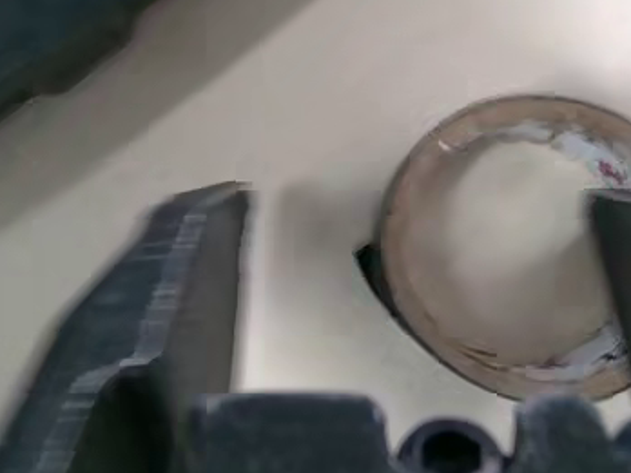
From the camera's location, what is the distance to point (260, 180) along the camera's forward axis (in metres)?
0.123

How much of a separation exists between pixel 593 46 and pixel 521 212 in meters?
0.033

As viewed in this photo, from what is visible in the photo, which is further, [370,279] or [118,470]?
[370,279]

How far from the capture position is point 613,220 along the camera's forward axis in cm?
9.5

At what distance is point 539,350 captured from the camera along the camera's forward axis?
0.383ft

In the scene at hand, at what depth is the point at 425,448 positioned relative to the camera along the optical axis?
0.204 feet

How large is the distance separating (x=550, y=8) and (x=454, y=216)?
1.65 inches

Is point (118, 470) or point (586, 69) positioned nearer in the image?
point (118, 470)

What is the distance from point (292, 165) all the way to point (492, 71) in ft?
0.127

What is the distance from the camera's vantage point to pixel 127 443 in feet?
0.218

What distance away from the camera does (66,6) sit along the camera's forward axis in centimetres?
10.9

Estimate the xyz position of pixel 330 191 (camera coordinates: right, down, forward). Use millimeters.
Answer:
(3, -8, 122)

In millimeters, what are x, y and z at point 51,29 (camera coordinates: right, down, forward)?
(-40, -32, 110)

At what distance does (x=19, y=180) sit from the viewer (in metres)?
0.126

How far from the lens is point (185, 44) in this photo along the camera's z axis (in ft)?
0.412

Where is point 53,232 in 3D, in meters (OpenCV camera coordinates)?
(-0.045, -0.001, 0.126)

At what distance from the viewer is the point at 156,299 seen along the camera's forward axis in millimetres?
71

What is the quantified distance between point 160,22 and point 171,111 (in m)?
0.016

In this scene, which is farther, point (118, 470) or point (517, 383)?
point (517, 383)
